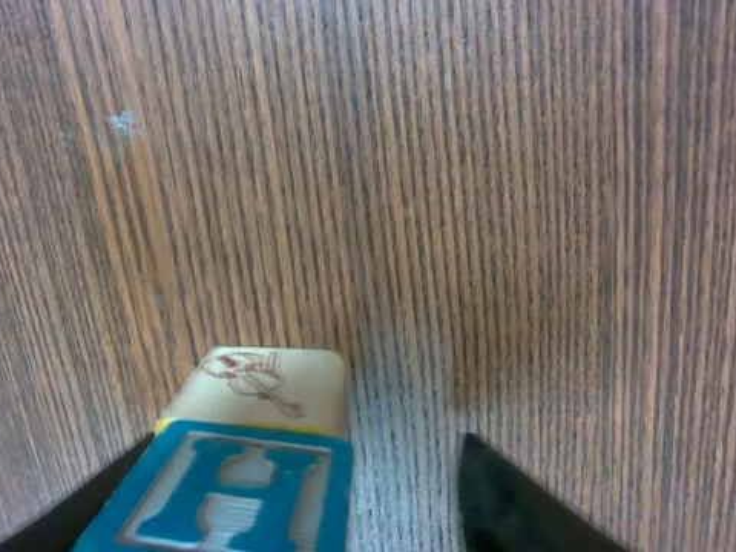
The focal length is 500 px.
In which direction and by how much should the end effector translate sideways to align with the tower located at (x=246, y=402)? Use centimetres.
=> left by 1.2
